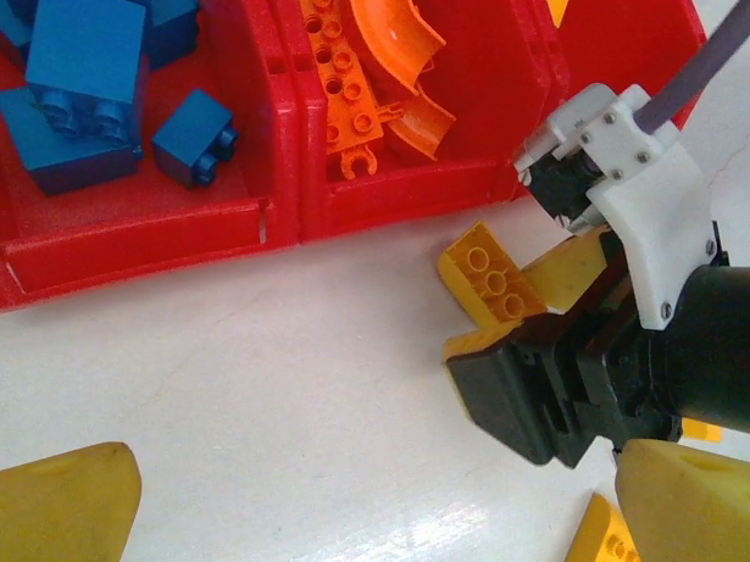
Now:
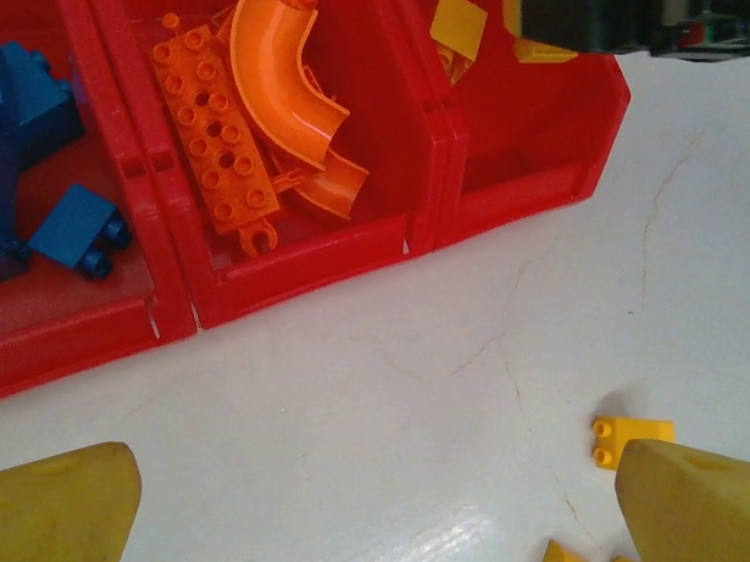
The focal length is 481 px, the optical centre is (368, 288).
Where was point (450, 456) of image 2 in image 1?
hidden
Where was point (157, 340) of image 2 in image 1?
[261, 246]
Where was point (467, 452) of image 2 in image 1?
hidden
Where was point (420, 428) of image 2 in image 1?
hidden
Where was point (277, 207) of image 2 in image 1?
[381, 134]
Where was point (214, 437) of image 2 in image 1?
[294, 353]
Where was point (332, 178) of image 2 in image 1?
[420, 121]
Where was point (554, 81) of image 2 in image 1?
[637, 50]
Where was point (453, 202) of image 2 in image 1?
hidden
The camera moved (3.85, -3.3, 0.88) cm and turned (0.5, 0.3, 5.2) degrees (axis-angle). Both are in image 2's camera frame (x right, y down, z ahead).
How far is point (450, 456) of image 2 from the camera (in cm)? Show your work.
Match in image 1: hidden, so can't triangulate
Depth: about 26.3 cm
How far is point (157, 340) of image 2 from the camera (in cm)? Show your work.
Match in image 1: (261, 246)
Lens distortion: small
Without the rotation = (261, 246) rotated by (-0.5, -0.3, -5.2) degrees = (255, 260)
Shift in x = 255 - 157 = 98 px
Pixels from centre = 255 - 368 = -113 px
Depth = (focal length * move right - pixels from centre * move ahead) / shift = (481 * 3.85 - (-113) * 0.88) / 98 = (1851.85 - (-99.44)) / 98 = 1951.29 / 98 = 19.9 cm
